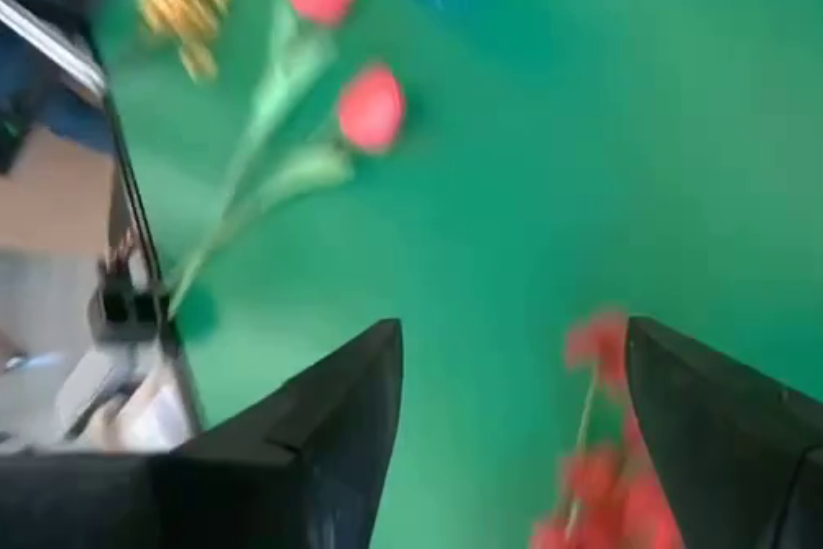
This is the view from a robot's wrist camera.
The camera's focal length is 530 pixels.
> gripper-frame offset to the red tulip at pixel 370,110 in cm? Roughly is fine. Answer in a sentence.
Travel 7 cm left, 2 cm up and 23 cm forward.
